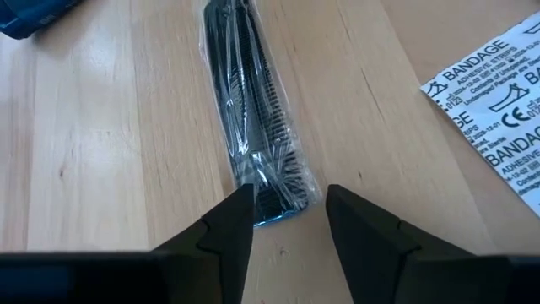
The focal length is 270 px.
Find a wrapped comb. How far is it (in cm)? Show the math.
Position in the image: (252, 118)
Endpoints: (221, 118), (285, 96)
Size in pixels = √((285 - 221)² + (118 - 96)²) = 68 px
True size ≈ 3.3 cm
Distance from the camera = focal length × true size / size in pixels = 270 × 3.3 / 68 = 13.1 cm
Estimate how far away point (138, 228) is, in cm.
13.9
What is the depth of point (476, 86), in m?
0.099
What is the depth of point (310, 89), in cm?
12.3
